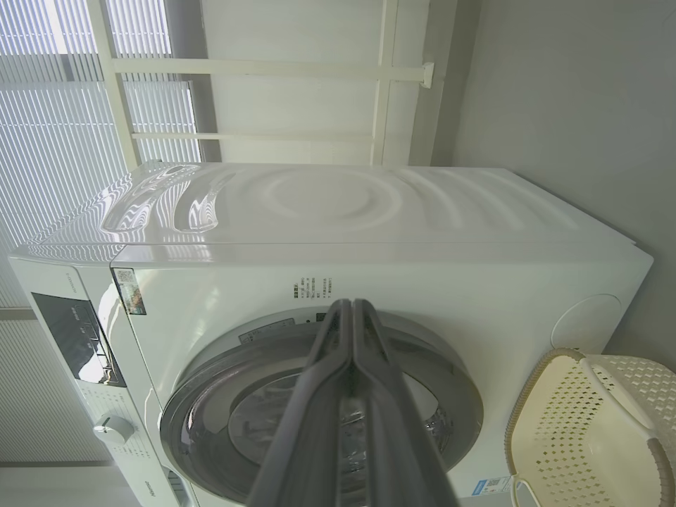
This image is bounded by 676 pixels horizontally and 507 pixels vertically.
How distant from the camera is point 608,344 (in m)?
0.53

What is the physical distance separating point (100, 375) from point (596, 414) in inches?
30.29

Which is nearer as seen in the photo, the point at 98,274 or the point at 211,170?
the point at 98,274

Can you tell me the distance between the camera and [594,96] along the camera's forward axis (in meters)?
0.58

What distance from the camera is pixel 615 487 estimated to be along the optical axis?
0.51 m

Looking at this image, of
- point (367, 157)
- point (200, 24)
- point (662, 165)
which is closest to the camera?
point (662, 165)

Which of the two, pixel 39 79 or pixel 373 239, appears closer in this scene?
pixel 373 239

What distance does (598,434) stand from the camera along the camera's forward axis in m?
0.54

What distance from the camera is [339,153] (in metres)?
1.34

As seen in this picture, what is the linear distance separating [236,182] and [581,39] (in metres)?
0.66

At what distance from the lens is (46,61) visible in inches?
46.79

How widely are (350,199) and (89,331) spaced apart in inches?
16.39

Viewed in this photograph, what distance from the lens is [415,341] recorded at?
1.350ft

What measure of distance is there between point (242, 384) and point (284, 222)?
226 millimetres

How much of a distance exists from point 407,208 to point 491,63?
620 mm

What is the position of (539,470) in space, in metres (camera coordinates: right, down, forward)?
(0.343, 0.369, 0.551)

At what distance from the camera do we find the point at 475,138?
1.00 meters

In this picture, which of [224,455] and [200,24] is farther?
[200,24]

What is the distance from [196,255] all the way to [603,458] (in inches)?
27.91

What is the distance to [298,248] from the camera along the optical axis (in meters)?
0.43

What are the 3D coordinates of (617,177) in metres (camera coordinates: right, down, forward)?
(0.435, -0.120, 0.536)

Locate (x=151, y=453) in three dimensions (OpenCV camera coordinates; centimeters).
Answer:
(-31.1, 33.2, 54.5)

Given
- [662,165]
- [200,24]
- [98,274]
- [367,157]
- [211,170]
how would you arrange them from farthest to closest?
[367,157], [200,24], [211,170], [662,165], [98,274]
